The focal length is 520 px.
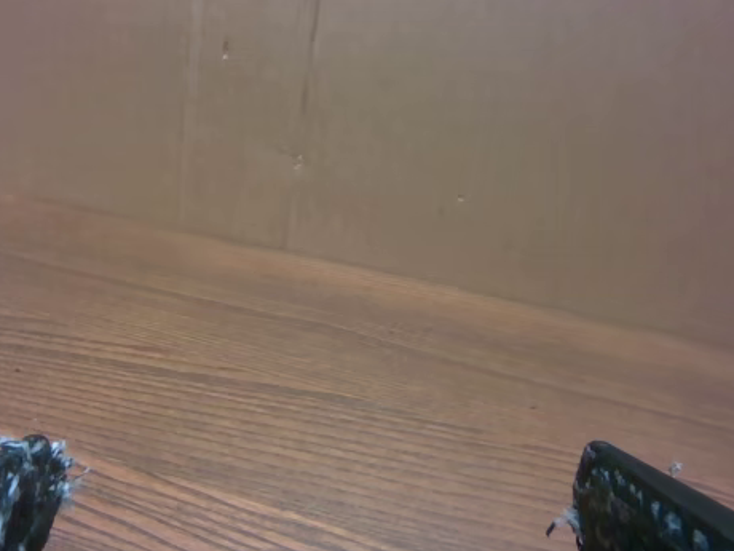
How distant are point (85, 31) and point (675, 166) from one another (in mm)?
672

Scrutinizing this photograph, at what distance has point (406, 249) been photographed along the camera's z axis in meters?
0.624

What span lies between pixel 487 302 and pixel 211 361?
0.332 m

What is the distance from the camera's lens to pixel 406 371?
1.493 ft

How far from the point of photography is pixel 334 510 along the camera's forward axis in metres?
0.308

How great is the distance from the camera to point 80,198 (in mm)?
660

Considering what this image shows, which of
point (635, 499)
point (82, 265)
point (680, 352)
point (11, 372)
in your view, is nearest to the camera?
point (635, 499)

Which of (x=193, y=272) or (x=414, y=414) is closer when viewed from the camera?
(x=414, y=414)

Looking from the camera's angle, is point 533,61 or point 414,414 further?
point 533,61

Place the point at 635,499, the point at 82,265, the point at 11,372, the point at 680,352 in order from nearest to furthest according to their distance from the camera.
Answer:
1. the point at 635,499
2. the point at 11,372
3. the point at 82,265
4. the point at 680,352

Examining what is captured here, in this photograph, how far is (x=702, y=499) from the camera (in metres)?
0.074

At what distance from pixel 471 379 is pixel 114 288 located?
1.147 ft

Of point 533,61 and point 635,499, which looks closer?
point 635,499

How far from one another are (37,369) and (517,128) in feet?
1.646

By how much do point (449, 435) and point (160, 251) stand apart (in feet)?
1.267

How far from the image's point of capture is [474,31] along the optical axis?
53.2cm

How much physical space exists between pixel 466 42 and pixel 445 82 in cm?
4.2

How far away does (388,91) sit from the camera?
1.848ft

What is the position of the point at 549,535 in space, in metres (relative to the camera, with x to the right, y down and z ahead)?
(0.110, 0.158, 0.323)

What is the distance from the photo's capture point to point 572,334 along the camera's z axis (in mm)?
572

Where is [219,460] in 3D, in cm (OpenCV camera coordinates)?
(-9.5, 11.9, 32.5)

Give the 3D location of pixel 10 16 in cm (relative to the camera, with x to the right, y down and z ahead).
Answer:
(-43.1, -31.3, 58.7)

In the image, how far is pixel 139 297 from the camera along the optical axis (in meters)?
0.484
